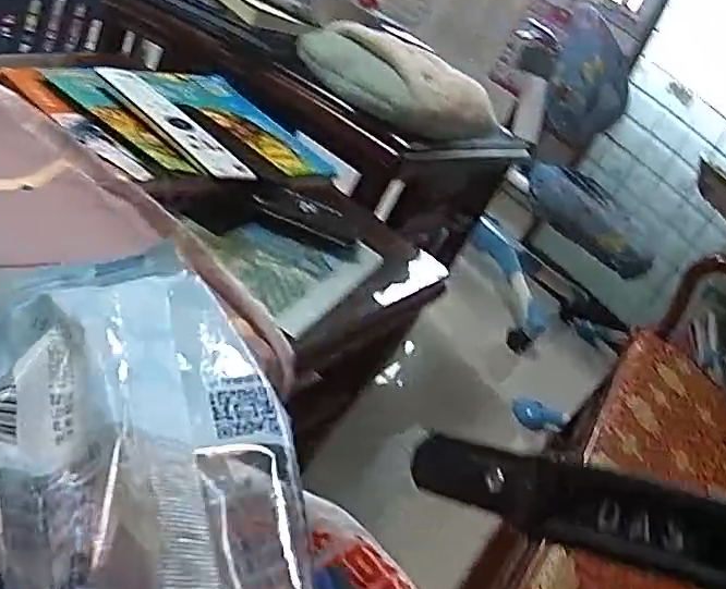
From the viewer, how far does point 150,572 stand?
0.10m

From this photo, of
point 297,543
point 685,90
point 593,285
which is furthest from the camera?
point 593,285

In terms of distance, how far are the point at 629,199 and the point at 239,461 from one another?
2404 millimetres

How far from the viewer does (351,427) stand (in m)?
1.19

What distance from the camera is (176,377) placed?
0.406 feet

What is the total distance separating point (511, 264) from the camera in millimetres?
1993

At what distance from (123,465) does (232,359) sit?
3.1cm

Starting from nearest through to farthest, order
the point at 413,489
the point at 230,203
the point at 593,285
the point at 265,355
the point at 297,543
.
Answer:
the point at 297,543, the point at 265,355, the point at 230,203, the point at 413,489, the point at 593,285

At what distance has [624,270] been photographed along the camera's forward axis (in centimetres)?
171.3

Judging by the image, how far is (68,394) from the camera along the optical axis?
0.12 metres

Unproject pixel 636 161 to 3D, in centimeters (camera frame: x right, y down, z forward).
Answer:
(99.4, -49.2, 223.0)

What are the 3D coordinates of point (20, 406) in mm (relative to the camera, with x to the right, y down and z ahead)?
(-65, 21, 115)

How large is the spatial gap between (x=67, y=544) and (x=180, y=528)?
0.81 inches

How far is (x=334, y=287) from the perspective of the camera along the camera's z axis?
1.872 feet

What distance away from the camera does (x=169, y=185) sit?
529mm

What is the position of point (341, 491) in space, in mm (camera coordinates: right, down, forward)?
(-28, 314, 1049)

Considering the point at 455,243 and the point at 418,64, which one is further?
the point at 455,243

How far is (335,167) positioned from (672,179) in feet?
6.13

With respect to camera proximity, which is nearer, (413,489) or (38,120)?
(38,120)

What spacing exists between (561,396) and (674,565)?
174.4 centimetres

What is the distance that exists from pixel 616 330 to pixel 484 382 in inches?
38.13

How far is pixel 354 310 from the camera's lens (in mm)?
559

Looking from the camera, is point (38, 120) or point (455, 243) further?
point (455, 243)
